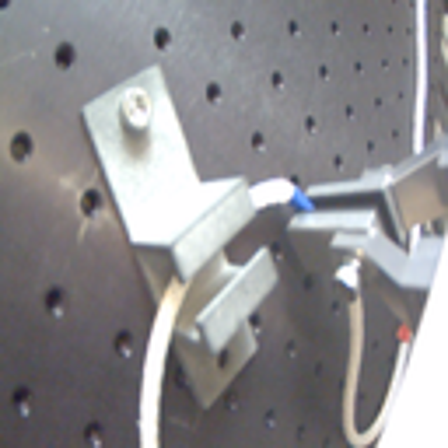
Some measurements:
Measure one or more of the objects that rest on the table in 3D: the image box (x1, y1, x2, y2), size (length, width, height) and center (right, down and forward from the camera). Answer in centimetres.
- silver metal bracket: [84, 66, 276, 406]; [8.6, 2.9, 2.8]; [-0.8, 0.5, 11.1] cm

